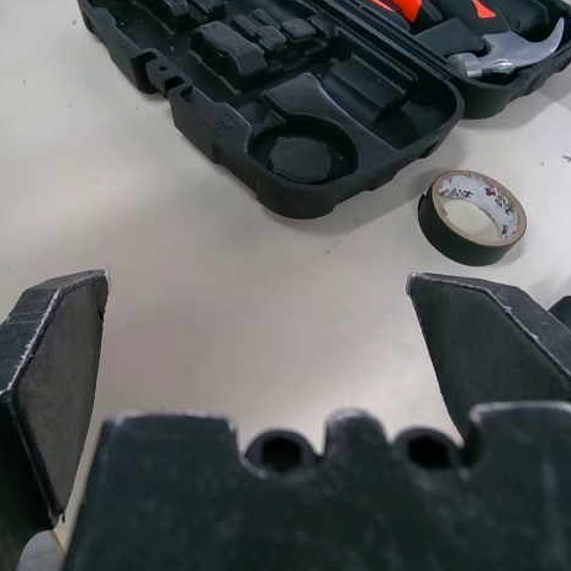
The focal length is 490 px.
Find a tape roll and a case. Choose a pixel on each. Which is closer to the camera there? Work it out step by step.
Tape roll: pixel (482, 191), depth ≈ 24.4 cm
Case: pixel (290, 78), depth ≈ 29.4 cm
Compare the depths: 24.4 < 29.4
Closer to the camera: tape roll
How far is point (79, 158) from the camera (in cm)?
25.9
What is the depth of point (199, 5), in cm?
31.5
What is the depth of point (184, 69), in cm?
29.0
